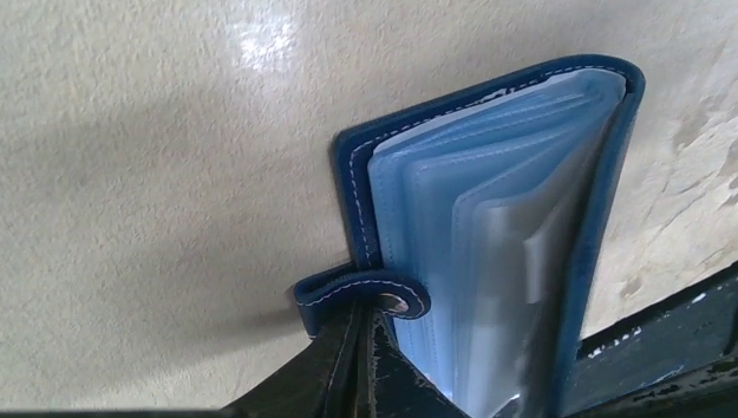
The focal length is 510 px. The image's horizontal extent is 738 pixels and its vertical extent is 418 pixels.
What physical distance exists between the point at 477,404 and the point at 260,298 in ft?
0.324

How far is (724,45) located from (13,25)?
0.186 metres

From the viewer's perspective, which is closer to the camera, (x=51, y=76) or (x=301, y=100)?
(x=51, y=76)

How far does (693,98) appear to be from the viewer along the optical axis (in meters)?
0.167

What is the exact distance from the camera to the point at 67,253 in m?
0.106

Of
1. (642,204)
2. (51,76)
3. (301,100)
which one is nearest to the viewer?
(51,76)

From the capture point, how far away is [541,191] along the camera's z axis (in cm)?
15.1

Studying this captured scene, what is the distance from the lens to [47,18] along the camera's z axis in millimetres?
83

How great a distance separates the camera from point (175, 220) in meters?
0.112

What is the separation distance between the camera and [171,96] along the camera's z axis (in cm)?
9.8

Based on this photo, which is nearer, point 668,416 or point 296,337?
point 668,416

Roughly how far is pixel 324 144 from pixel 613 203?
118 millimetres

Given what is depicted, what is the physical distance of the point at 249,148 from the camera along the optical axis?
11.0 centimetres

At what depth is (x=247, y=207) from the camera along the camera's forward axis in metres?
0.118

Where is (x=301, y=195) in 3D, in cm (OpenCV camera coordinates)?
(-1.6, -0.3, 12.2)

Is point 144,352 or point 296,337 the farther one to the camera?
point 296,337

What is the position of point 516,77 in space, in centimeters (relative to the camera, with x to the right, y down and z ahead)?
(3.7, -3.3, 12.7)

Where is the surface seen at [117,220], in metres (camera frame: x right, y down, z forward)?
(-0.052, 0.002, 0.106)

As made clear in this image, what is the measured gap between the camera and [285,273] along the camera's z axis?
0.437 feet

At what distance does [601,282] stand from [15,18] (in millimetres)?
209

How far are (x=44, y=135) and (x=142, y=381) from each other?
7.1cm

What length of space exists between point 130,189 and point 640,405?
0.111 metres

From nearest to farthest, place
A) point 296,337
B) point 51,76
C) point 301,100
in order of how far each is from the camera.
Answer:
point 51,76, point 301,100, point 296,337
